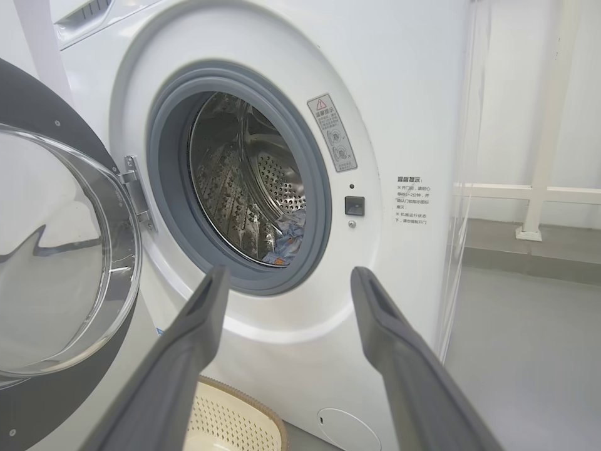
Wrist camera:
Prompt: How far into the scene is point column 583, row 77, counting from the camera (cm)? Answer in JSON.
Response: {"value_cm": 97.6}

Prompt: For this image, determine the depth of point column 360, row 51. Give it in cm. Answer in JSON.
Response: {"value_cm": 28.0}

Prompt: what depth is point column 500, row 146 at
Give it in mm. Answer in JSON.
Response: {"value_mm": 1135}

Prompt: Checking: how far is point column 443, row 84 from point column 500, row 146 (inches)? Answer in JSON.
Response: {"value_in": 41.9}

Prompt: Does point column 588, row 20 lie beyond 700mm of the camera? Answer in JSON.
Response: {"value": true}

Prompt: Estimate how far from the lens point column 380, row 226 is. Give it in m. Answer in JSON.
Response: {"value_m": 0.336}

